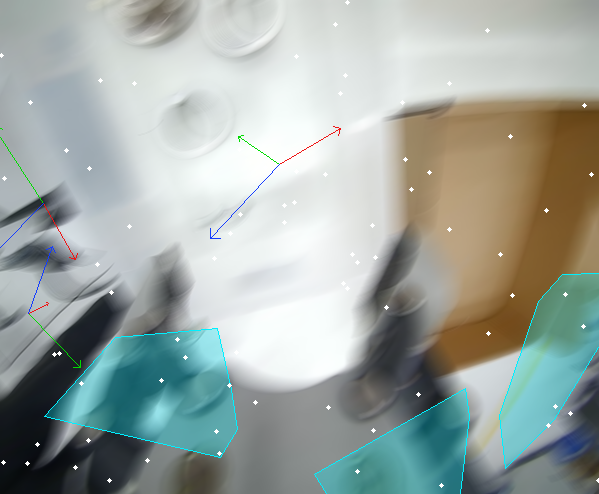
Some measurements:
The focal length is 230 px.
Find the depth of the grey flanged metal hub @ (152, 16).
Around 148 millimetres.
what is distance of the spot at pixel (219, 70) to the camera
Around 182 millimetres.
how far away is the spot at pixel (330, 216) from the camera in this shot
Around 249 millimetres.
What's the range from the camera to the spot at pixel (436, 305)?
Around 84 millimetres.
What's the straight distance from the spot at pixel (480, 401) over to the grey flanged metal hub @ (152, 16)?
Around 3226 millimetres.
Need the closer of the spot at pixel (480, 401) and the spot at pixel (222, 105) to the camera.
The spot at pixel (222, 105).
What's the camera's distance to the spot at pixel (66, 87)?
Around 174 millimetres.
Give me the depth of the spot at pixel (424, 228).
Around 192 millimetres.
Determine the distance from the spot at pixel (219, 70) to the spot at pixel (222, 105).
Around 27 millimetres.
